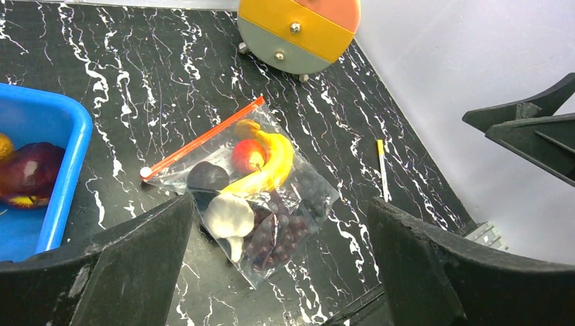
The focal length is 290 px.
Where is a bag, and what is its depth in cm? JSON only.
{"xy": [264, 196], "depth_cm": 44.7}
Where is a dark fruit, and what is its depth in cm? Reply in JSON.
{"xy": [208, 176], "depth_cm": 45.3}
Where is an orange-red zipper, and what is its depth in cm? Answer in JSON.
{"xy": [196, 142], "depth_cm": 49.7}
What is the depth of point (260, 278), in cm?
44.7
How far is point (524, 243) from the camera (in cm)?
68.3
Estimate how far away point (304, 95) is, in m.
0.689
